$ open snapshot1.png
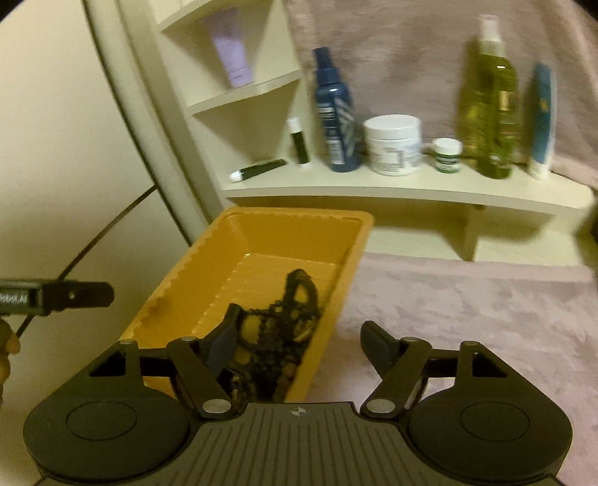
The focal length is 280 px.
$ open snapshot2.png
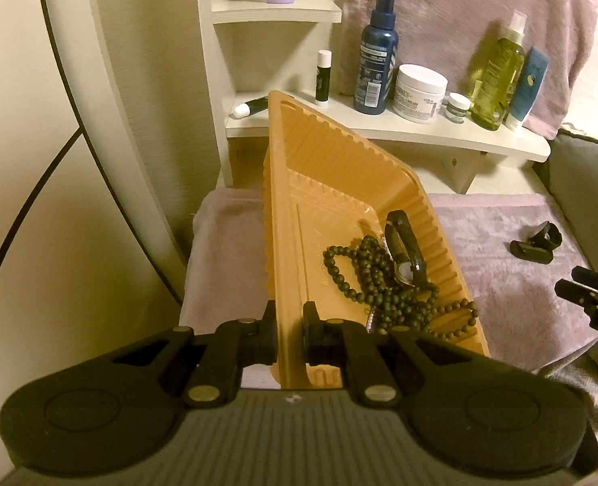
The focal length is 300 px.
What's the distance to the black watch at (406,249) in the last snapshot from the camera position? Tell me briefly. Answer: I'd estimate 282 millimeters.
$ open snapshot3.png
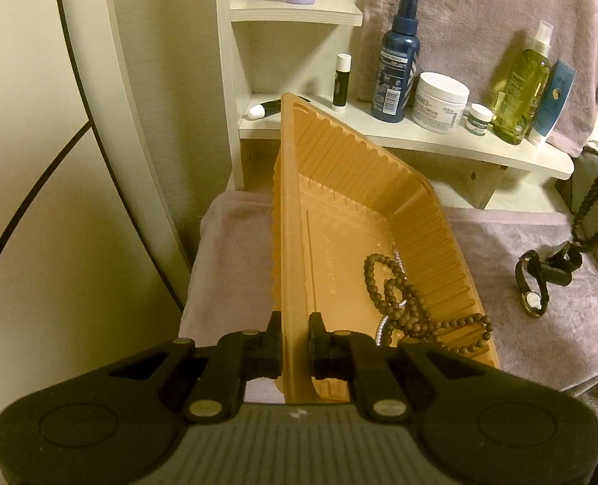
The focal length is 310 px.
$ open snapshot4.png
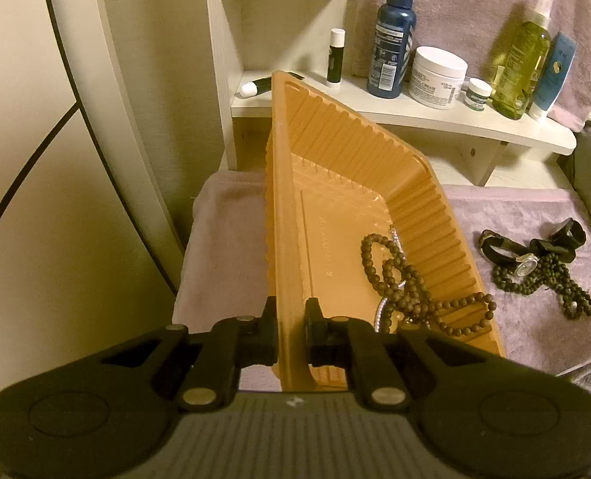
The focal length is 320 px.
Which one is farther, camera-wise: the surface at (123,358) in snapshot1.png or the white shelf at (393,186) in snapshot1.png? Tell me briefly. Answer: The white shelf at (393,186) in snapshot1.png is the farther one.
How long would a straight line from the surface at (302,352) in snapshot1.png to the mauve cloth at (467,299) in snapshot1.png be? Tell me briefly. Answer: They're about 186 millimeters apart.
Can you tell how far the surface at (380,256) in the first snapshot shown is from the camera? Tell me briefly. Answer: It's about 345 millimeters away.
